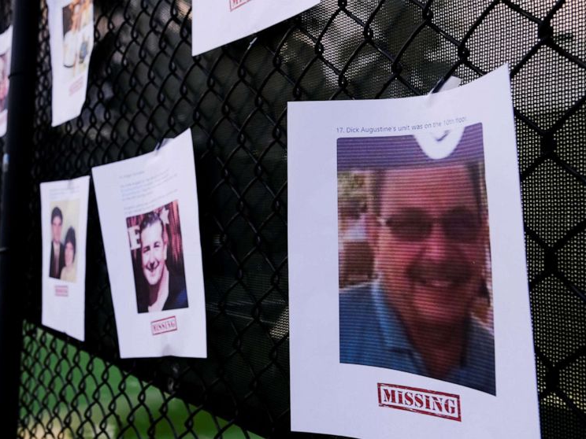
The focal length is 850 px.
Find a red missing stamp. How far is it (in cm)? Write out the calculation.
Pixel: (420, 401)
Opposite edges: (378, 392), (459, 409)
Size in pixels = √((459 − 378)² + (409 − 392)²) = 83 px
Actual size ≈ 7.5 cm
Distance = focal length × actual size / size in pixels = 850 × 7.5 / 83 = 76.8 cm
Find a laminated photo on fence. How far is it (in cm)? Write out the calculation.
Pixel: (154, 250)
Opposite edges: (146, 154), (162, 355)
Size in pixels = √((162 − 146)² + (355 − 154)²) = 202 px
Actual size ≈ 26.7 cm
Distance = focal length × actual size / size in pixels = 850 × 26.7 / 202 = 112.4 cm
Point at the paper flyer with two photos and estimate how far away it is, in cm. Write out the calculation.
Pixel: (64, 254)
Opposite edges: (63, 331), (64, 180)
Size in pixels = √((64 − 63)² + (331 − 180)²) = 151 px
Actual size ≈ 24.8 cm
Distance = focal length × actual size / size in pixels = 850 × 24.8 / 151 = 139.6 cm
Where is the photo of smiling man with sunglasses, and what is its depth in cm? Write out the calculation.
Pixel: (416, 259)
Opposite edges: (402, 136), (432, 377)
Size in pixels = √((432 − 402)² + (377 − 136)²) = 243 px
Actual size ≈ 21.9 cm
Distance = focal length × actual size / size in pixels = 850 × 21.9 / 243 = 76.6 cm
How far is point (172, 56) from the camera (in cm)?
111.9
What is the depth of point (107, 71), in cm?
129.0
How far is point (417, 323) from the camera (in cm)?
76.6
